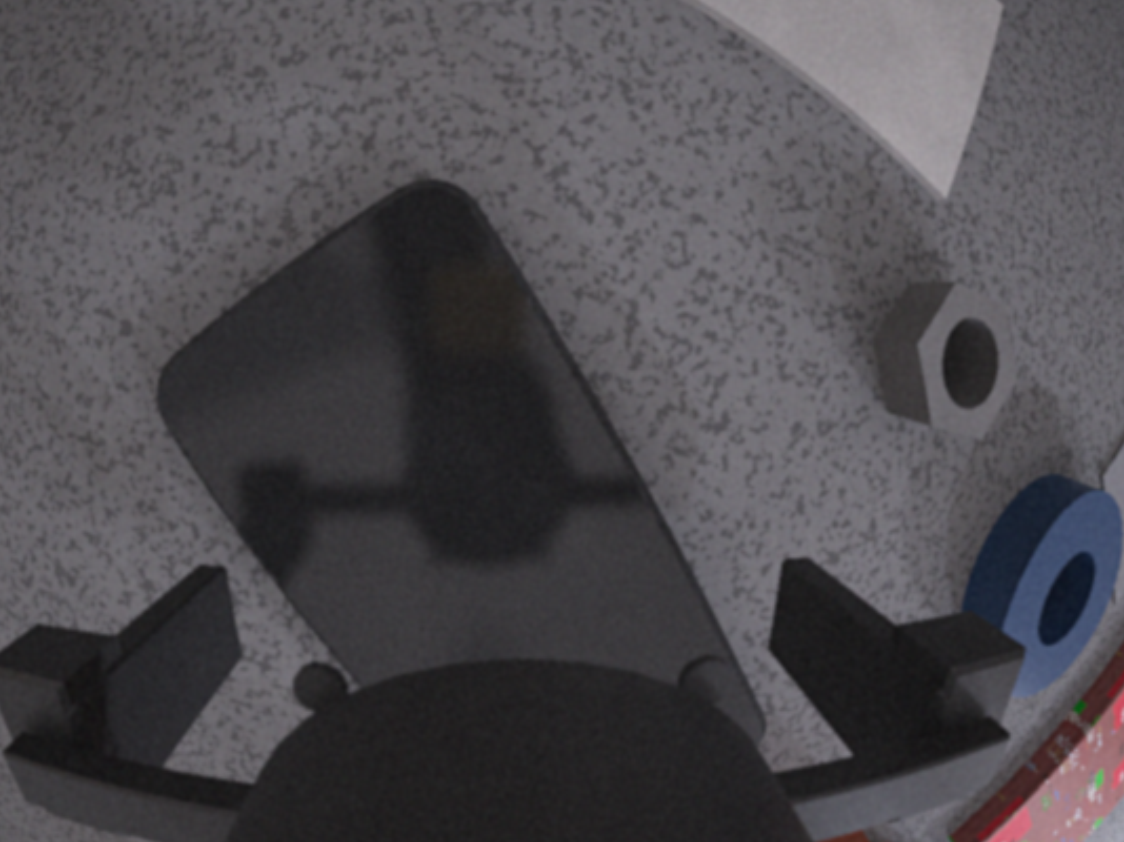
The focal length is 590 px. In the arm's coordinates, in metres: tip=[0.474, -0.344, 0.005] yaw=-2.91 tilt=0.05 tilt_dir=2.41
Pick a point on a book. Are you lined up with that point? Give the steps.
Book: at (1076, 758)
Going straight down, the gripper lands at: (504, 598)
Error right in the picture ≈ 0.253 m
Error up in the picture ≈ -0.110 m
Picture right, in the arm's axes = (cos(yaw), sin(yaw)) = (cos(-2.91), sin(-2.91)) = (-0.973, -0.230)
Picture up, in the arm's axes = (-sin(yaw), cos(yaw)) = (0.230, -0.973)
Move = error right * picture right + error up * picture up = 0.253 * (-0.973, -0.230) + (-0.110) * (0.230, -0.973) = (-0.271, 0.049) m
Goal = tip + move = (0.474, -0.344) + (-0.271, 0.049) = (0.203, -0.295) m
Distance to move = sqrt((-0.271)^2 + 0.049^2) = 0.275 m
Lined up (within 0.02 m)? 0.275 >= 0.02, so no
